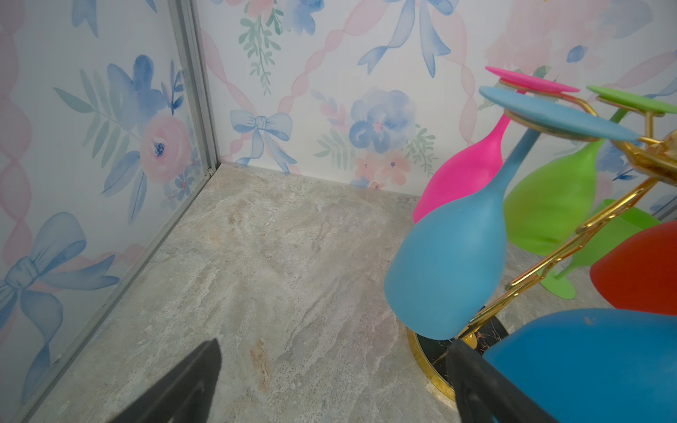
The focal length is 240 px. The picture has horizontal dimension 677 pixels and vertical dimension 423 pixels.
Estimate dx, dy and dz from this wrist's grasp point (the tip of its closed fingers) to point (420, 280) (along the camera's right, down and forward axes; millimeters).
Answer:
(69, -5, 92)

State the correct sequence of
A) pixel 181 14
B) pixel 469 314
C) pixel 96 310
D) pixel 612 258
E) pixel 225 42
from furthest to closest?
pixel 225 42 > pixel 181 14 > pixel 96 310 > pixel 612 258 > pixel 469 314

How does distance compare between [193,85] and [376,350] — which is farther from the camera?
[193,85]

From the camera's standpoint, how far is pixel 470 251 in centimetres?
16.6

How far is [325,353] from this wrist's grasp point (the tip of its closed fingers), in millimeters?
250

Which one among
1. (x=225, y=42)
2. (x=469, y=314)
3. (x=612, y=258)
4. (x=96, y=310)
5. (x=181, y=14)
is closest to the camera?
(x=469, y=314)

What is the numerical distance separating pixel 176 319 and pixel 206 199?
0.236 m

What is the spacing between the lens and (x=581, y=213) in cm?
27.3

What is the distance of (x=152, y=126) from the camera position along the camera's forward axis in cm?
40.8

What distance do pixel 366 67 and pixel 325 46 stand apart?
0.089 m

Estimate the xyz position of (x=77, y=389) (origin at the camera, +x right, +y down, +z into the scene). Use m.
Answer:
(-0.270, 0.170, 0.249)

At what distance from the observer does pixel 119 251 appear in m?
0.374

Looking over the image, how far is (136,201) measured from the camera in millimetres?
395

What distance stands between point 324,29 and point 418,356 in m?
0.537

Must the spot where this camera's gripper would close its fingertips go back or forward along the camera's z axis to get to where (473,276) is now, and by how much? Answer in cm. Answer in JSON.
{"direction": "forward", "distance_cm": 7.5}

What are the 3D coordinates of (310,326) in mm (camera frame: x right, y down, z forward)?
(-32, 145, 338)

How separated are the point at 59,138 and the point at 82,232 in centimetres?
11.2

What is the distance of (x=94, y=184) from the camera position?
0.318 meters

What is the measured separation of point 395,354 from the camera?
32.9cm

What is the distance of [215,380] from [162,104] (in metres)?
0.493

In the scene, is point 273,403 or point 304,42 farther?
point 304,42

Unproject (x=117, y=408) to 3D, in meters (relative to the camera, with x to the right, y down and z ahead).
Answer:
(-0.223, 0.184, 0.244)

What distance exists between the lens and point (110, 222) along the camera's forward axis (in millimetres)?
350

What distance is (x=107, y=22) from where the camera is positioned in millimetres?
304

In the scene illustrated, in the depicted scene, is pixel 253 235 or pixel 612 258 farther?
pixel 253 235

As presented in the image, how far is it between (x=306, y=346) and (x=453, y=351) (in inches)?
10.56

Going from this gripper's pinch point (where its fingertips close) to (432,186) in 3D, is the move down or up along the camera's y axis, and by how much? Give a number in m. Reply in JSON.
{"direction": "up", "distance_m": 0.085}
